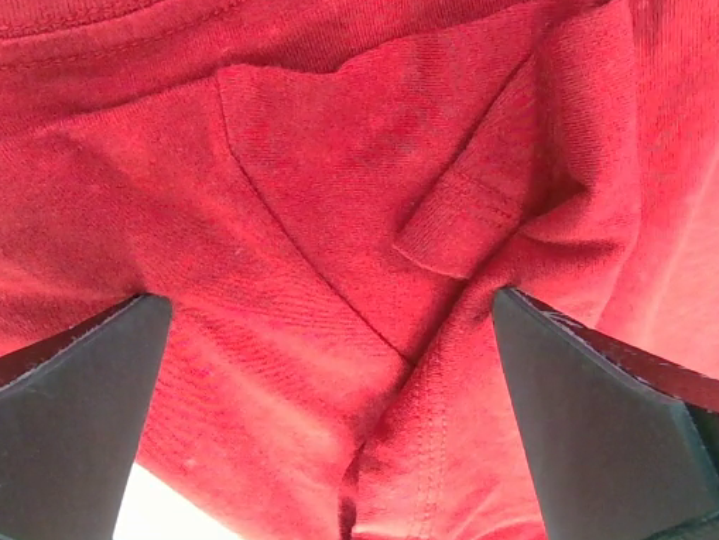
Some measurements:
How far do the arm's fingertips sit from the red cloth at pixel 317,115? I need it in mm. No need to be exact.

48 mm

